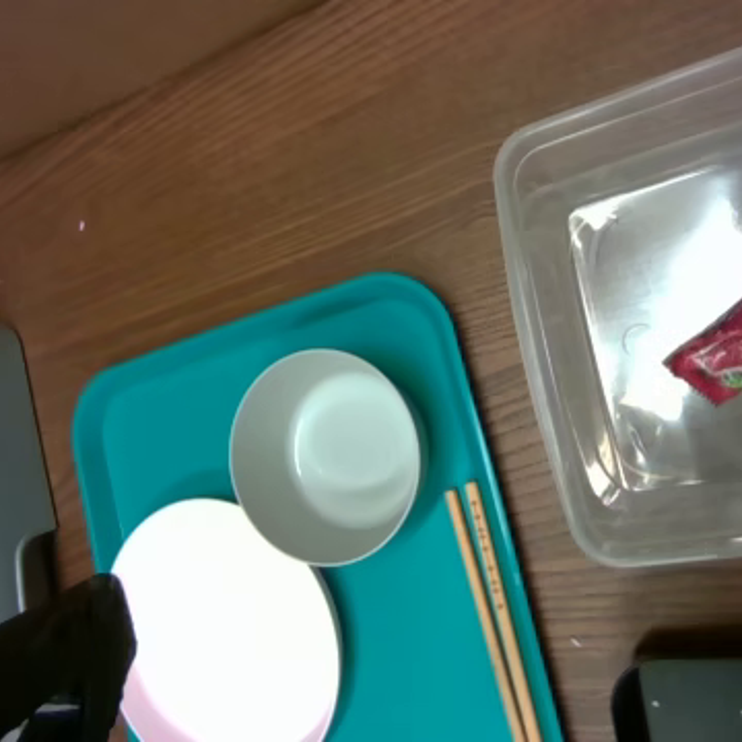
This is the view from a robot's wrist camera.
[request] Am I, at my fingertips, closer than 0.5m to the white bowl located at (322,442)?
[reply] yes
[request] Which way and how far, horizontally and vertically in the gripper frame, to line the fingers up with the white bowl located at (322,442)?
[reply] 0.080m to the left, 0.145m down
